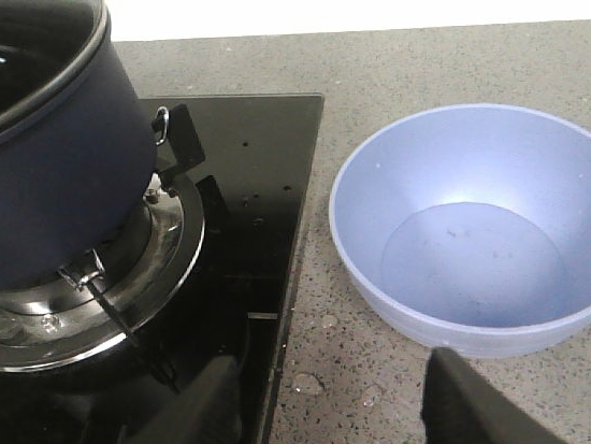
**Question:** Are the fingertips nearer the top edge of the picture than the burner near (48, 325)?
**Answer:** No

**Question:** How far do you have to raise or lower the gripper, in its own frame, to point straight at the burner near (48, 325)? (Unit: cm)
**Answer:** Down by 8 cm

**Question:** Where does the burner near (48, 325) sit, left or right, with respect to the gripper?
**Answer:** Left

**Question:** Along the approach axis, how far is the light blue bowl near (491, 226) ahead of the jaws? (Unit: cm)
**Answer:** About 21 cm

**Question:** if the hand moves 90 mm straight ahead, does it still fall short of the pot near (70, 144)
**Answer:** Yes

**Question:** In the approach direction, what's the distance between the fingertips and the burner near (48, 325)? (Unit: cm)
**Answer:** About 18 cm

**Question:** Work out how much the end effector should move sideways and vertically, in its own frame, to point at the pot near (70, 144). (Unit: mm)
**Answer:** Left by 116 mm, up by 31 mm

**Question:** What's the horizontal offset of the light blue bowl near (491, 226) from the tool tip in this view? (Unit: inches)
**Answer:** Right by 4 in

